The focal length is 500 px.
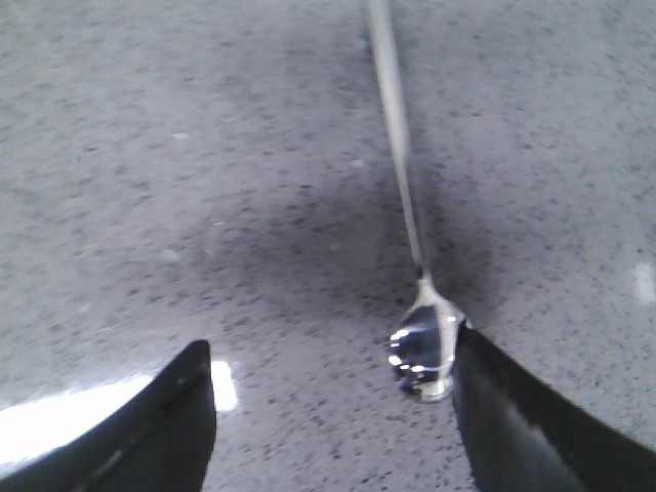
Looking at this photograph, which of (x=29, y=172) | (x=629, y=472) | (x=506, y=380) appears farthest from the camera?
(x=29, y=172)

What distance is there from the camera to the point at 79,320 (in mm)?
203

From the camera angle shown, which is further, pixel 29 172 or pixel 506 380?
pixel 29 172

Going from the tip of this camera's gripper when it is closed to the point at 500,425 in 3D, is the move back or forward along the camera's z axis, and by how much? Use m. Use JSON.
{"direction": "back", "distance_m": 0.029}

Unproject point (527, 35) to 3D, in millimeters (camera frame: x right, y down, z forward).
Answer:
(92, -91, 232)

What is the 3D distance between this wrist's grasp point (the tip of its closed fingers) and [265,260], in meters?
0.103

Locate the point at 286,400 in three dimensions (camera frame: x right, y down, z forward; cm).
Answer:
(-1.6, 7.0, 21.3)

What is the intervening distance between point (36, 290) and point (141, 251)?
4.2 cm

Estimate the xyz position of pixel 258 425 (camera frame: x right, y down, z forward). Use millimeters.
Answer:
(-27, 80, 211)

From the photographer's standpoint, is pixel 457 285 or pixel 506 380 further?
pixel 457 285

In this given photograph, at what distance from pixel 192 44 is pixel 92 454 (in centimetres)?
18.0

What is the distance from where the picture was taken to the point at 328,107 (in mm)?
219

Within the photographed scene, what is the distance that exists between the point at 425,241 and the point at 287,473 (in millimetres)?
114

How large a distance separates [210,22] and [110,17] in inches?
1.58

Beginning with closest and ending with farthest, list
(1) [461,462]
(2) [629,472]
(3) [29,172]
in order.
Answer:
1. (2) [629,472]
2. (3) [29,172]
3. (1) [461,462]

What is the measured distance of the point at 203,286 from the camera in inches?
8.26

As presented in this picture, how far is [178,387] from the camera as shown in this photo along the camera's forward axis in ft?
0.296

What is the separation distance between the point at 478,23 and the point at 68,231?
0.647 ft

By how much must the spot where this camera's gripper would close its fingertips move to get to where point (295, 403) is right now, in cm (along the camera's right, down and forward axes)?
(-1.5, 3.9, 9.7)

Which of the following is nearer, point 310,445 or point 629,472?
point 629,472

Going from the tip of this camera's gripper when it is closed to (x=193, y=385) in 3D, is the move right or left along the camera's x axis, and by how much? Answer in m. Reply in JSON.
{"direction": "left", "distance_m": 0.028}

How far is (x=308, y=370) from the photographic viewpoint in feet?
0.704

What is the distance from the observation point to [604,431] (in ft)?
0.243

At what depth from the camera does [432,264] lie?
0.222 meters

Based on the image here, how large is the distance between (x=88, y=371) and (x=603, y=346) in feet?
0.732

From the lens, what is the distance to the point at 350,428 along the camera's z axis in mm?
216

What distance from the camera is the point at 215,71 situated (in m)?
0.213
